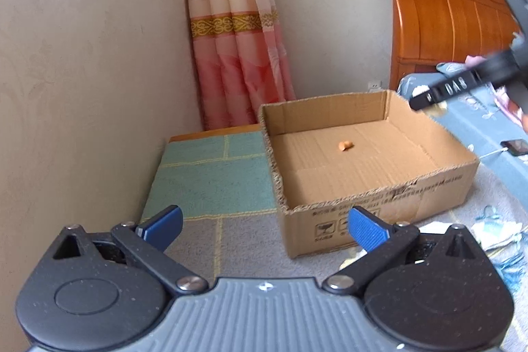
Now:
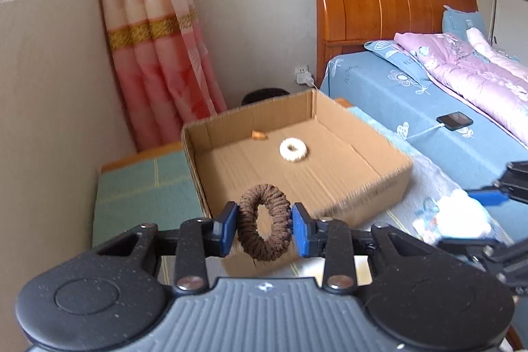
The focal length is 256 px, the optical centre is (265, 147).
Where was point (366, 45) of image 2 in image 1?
[439, 66]
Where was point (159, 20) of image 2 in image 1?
[242, 14]
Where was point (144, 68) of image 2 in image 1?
[223, 59]
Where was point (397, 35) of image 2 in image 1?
[468, 58]
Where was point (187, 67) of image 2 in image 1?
[265, 64]
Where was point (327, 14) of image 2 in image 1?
[403, 31]
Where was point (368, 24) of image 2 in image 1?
[441, 45]
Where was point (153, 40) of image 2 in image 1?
[235, 33]
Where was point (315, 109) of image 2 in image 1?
[388, 109]
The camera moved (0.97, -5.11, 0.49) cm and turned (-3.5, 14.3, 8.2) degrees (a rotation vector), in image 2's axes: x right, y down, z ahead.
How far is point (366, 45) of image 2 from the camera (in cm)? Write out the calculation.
In image 1: (439, 66)
Lens distortion: too large to triangulate
Estimated depth: about 117.5 cm
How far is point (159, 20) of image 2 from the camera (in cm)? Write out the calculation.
In image 1: (242, 14)
Lens distortion: too large to triangulate
Estimated depth: about 65.2 cm
